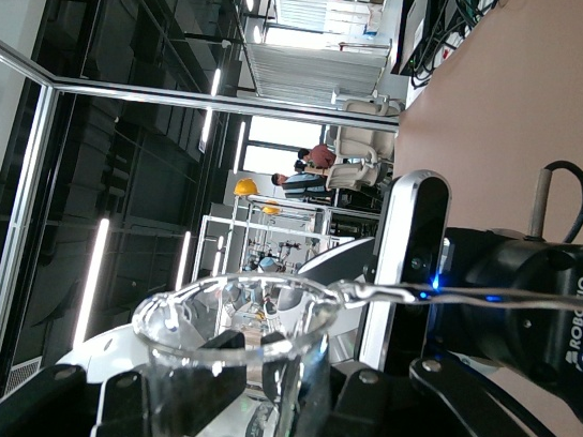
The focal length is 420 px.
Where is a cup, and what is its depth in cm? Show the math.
Pixel: (236, 371)
Edge pixels: (149, 357), (327, 357)
Apparent size = 327 - 149 = 178 px
Physical size ≈ 4.4 cm
Distance = focal length × physical size / apparent size = 420 × 4.4 / 178 = 10.4 cm
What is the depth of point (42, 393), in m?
0.092
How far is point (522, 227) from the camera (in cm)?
47.8
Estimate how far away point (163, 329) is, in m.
0.116
